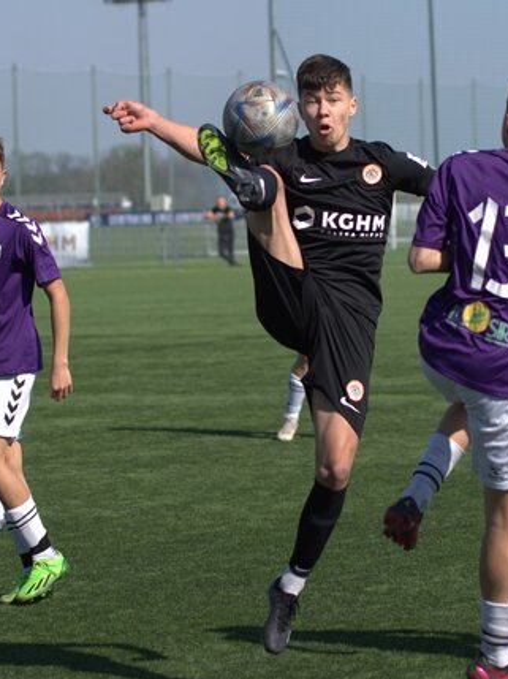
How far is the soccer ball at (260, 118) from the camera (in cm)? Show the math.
Endpoints: (221, 118), (299, 118)
Real span ≈ 30.5 cm
Apparent span = 299 - 221 = 78 px
Focal length ≈ 1700 px
Depth = focal length × real span / apparent span = 1700 × 30.5 / 78 = 664.7 cm
